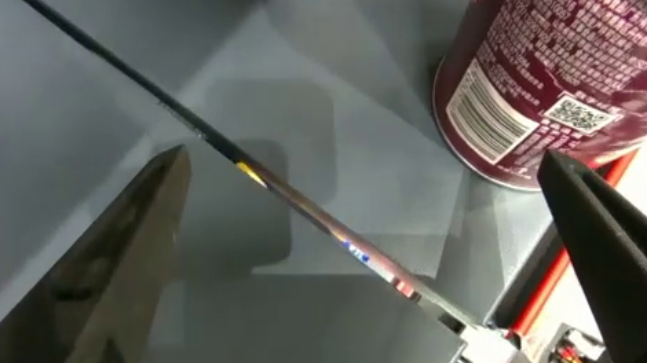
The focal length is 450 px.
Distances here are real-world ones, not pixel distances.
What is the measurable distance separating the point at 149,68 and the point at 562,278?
17.1 centimetres

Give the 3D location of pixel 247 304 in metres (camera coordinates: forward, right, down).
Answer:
(0.153, -0.025, 0.041)

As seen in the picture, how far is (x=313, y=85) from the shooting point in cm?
17.4

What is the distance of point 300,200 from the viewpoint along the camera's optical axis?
0.162 meters

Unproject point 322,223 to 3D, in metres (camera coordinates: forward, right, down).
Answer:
(0.159, 0.000, 0.015)

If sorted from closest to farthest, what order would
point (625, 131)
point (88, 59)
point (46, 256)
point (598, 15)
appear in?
1. point (598, 15)
2. point (625, 131)
3. point (46, 256)
4. point (88, 59)

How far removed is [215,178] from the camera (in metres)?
0.165

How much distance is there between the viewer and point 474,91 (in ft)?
0.445

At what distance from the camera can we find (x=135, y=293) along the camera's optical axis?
94 millimetres

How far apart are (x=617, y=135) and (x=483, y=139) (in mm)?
39

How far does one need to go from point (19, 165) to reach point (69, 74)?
0.039 m

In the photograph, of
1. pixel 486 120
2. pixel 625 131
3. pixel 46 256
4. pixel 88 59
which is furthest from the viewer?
pixel 88 59

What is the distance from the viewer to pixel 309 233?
0.520ft

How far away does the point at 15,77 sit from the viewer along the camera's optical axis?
7.03 inches

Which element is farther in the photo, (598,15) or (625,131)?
(625,131)

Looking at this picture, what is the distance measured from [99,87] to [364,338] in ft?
0.445

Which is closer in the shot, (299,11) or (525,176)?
(525,176)

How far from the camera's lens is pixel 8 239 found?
0.528 feet

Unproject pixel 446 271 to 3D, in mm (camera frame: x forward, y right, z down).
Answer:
(153, 42, 31)

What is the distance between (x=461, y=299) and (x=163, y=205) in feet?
0.325

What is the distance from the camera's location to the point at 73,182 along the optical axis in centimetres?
16.6

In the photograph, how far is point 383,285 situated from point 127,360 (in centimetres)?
8.6

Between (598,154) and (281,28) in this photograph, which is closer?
(598,154)
